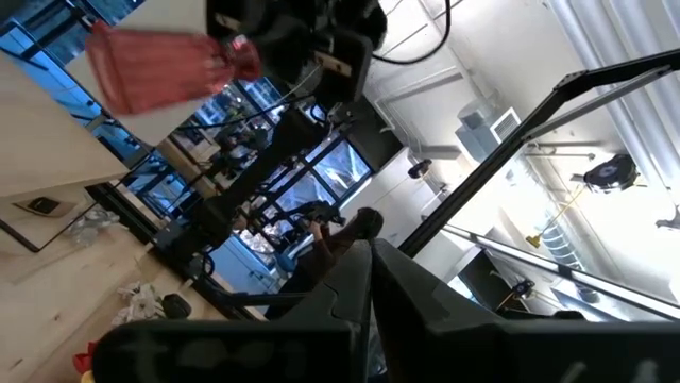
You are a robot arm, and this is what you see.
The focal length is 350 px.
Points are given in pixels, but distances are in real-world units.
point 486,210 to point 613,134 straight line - 1.7 meters
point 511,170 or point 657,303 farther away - point 511,170
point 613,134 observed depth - 2.2 meters
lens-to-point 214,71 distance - 0.3 meters
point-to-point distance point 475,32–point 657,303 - 2.4 meters
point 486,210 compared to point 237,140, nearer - point 237,140
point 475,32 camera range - 2.6 meters
